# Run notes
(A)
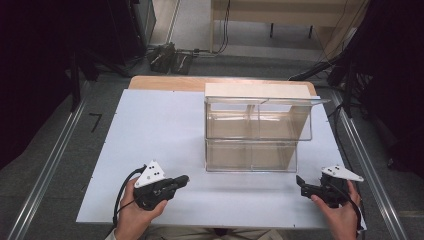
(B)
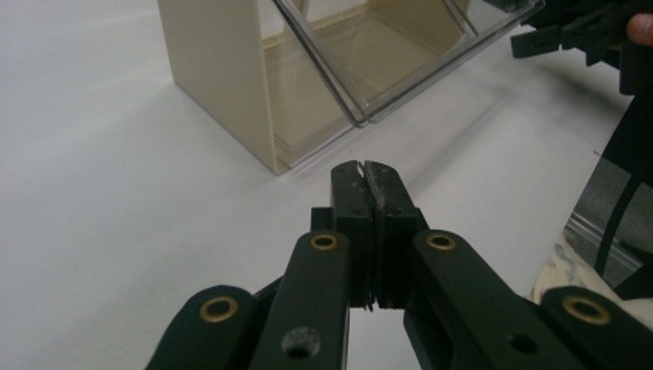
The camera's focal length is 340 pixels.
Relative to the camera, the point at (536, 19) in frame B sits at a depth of 0.38 m.
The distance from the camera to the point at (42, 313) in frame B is 0.16 m.
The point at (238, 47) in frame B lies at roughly 0.19 m from the camera.
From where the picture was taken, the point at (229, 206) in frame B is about 0.21 m away.
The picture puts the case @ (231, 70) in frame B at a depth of 0.20 m.
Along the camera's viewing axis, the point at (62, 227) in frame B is 0.18 m out.
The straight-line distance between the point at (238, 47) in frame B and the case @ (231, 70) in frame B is 0.02 m.
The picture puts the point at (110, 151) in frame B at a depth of 0.22 m.
